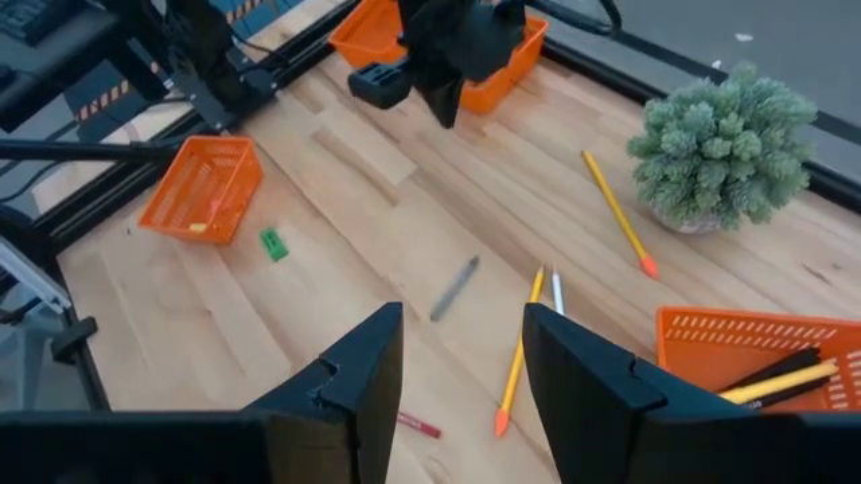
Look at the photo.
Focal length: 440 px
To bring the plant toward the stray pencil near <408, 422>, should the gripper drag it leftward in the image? Yes
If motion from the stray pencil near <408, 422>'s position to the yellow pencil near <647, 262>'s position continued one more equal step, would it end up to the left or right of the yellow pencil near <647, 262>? Right
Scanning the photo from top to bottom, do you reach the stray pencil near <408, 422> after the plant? Yes
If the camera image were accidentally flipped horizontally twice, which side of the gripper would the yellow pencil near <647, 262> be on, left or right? Right
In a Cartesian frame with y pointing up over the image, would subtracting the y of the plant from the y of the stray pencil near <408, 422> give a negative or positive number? Negative
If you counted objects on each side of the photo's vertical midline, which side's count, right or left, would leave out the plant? Left
